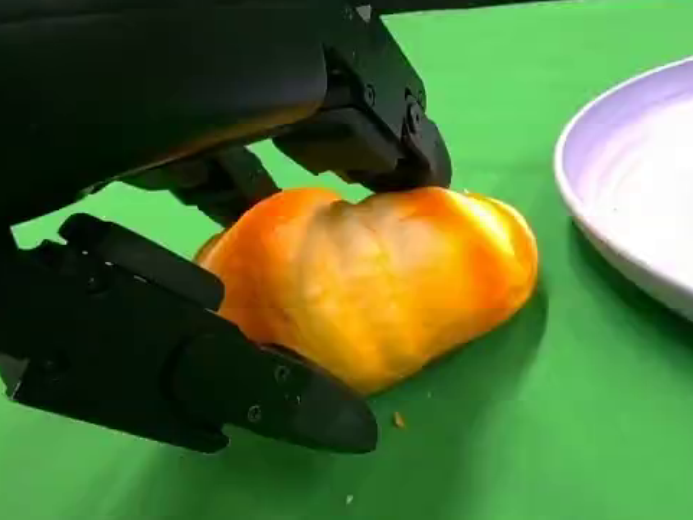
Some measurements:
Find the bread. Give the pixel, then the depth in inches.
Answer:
<375, 278>, 5 in
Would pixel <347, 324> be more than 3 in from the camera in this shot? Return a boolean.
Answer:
True
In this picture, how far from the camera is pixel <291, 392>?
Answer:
Close to 4 in.
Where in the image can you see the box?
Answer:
The camera can't see the box from here.
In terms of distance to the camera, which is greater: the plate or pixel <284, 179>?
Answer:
The farther one is pixel <284, 179>.
